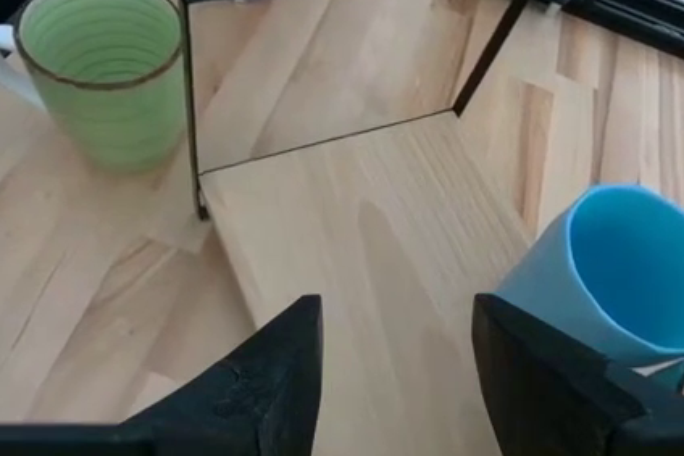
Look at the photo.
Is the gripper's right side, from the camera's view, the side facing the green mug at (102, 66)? No
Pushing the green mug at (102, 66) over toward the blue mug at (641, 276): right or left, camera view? Right
